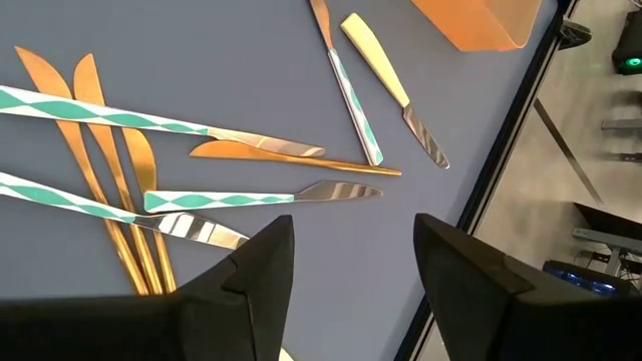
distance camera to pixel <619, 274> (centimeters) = 230.2
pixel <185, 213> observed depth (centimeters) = 24.8
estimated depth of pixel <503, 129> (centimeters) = 45.4
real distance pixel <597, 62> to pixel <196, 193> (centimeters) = 321.1
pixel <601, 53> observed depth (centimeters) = 246.0
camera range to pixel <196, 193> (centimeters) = 24.9
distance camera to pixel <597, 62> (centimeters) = 243.8
